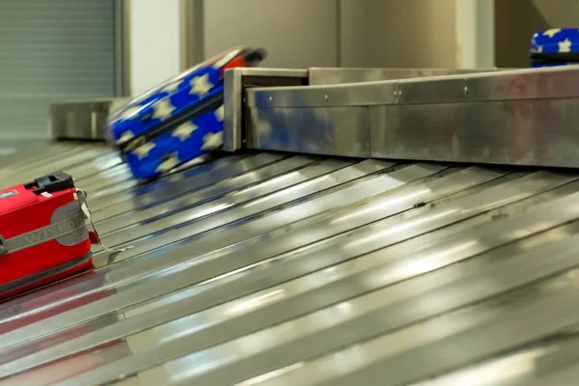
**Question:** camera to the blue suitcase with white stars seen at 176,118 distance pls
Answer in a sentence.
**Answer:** The camera sees the blue suitcase with white stars seen at 176,118 at a depth of 307 cm.

